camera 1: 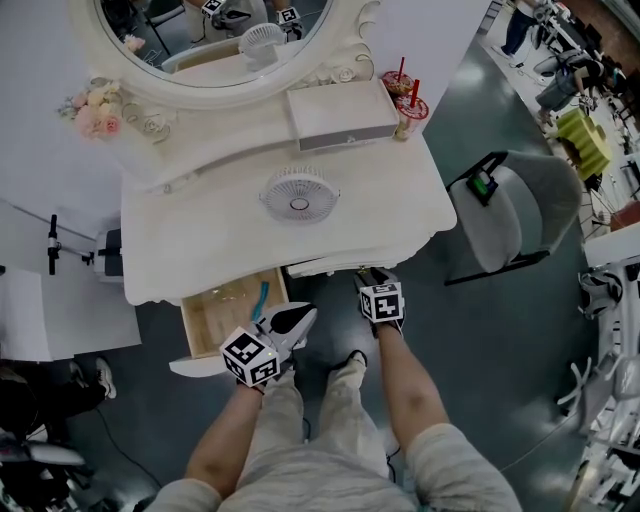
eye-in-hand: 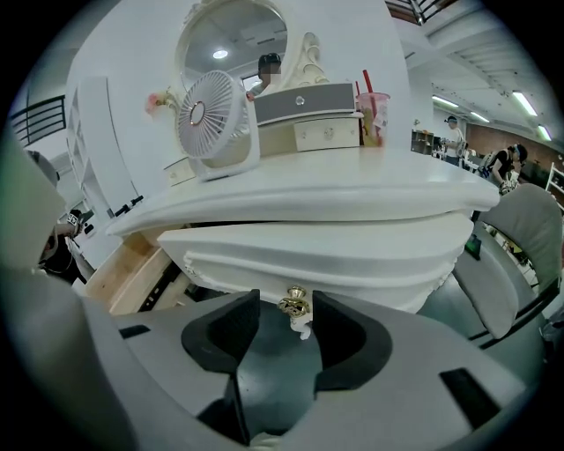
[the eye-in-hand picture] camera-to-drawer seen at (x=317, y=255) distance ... 0.094 m
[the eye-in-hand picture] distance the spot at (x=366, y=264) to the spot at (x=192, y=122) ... 0.299 m
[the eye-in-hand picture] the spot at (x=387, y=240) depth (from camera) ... 0.086 m
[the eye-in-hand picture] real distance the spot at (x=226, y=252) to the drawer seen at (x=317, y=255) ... 0.090 m
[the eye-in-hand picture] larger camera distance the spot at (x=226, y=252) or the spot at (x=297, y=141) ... the spot at (x=297, y=141)
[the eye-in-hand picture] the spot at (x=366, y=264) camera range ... 0.086 m
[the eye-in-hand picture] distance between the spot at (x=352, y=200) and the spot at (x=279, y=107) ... 0.297 m
